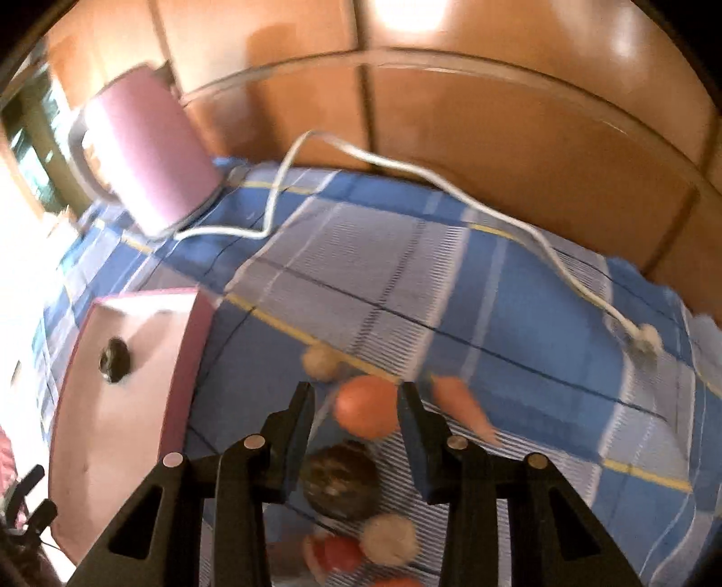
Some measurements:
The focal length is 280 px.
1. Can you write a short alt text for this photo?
A black gripper reaches over toy-like fruit and vegetables on a blue checked cloth, with a pink kettle-like jug and a pink tray nearby.
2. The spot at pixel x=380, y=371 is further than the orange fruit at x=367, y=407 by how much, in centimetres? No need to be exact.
roughly 4 cm
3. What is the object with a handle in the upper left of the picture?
It is a pink jug or kettle with a grey handle.
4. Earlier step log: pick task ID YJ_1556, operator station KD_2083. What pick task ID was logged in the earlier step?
The pick task ID logged was YJ_1556.
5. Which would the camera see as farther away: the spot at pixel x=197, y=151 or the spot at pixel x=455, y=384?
the spot at pixel x=197, y=151
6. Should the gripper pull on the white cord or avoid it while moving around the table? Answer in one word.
Avoid
